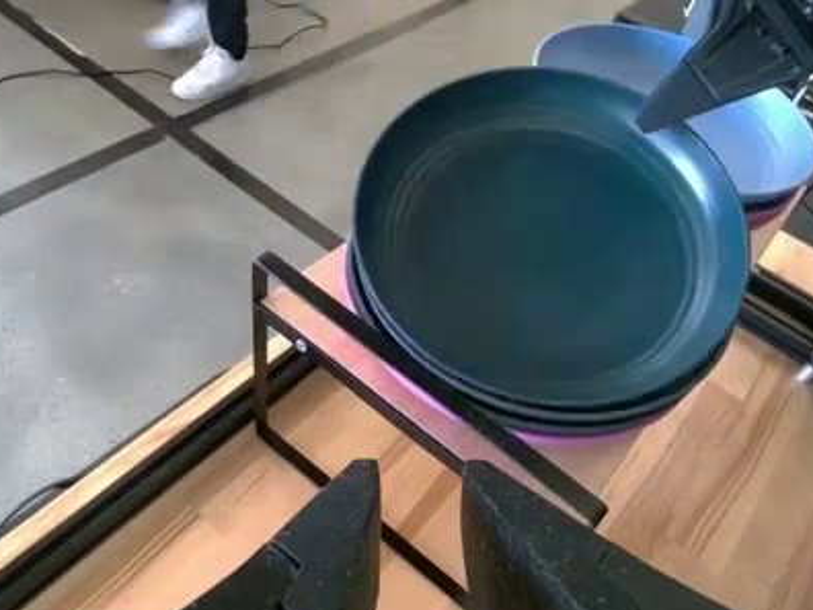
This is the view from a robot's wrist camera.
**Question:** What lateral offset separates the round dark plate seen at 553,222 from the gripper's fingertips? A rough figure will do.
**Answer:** right by 9 cm

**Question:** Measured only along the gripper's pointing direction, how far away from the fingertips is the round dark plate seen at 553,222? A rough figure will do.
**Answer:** ~28 cm

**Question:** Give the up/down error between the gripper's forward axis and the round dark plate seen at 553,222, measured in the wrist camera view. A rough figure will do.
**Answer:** up by 1 cm

